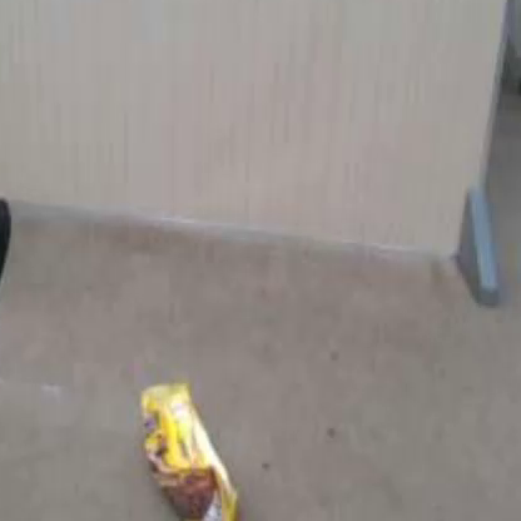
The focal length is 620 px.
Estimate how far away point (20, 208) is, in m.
1.220
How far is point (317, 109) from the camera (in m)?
1.114
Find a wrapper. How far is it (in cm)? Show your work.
Pixel: (192, 479)
Opposite edges: (162, 493), (223, 464)
Size in the image = √((223 - 162)² + (493 - 464)²) = 68 px
True size ≈ 6.9 cm
Depth = focal length · true size / size in the image = 620 · 6.9 / 68 = 62.9 cm
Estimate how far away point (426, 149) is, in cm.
111.2
